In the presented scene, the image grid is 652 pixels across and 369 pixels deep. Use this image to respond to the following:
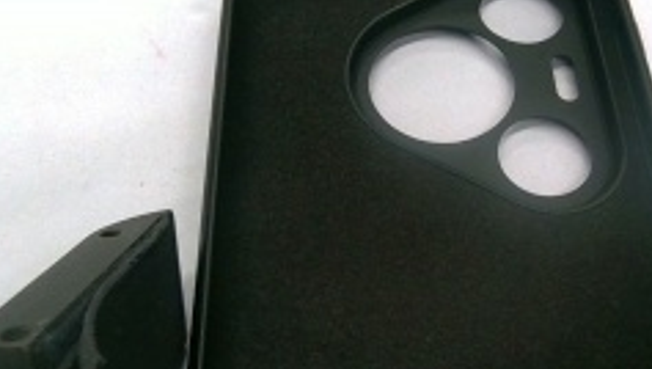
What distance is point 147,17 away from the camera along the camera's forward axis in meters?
0.140

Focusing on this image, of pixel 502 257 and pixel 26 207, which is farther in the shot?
pixel 26 207

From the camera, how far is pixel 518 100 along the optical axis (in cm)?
11.7

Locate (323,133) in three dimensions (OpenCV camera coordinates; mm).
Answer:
(0, -9, 105)

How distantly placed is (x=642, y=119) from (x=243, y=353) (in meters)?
0.084

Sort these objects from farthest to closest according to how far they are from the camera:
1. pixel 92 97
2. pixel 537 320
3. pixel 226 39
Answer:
pixel 92 97 > pixel 226 39 > pixel 537 320

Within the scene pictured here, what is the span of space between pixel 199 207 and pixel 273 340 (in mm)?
29

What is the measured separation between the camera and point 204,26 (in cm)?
13.7

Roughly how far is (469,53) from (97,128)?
0.255ft

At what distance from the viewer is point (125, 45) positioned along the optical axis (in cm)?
13.6

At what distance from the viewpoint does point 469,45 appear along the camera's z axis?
12.8 centimetres

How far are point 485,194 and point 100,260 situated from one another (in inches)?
2.31

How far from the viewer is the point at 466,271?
0.091m

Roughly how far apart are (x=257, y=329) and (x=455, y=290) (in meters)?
0.030

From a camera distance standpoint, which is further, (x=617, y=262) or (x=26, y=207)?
(x=26, y=207)

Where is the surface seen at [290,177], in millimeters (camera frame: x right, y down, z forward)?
(-6, -1, 101)

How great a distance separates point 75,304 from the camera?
0.066 metres

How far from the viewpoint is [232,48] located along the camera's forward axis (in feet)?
0.371

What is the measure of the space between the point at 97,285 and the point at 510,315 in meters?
0.056

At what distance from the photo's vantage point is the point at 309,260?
0.094 m

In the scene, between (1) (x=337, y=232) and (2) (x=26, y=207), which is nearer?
(1) (x=337, y=232)

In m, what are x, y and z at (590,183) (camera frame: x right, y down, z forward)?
(0.049, 0.000, 0.107)

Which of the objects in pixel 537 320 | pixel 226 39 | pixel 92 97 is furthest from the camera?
pixel 92 97
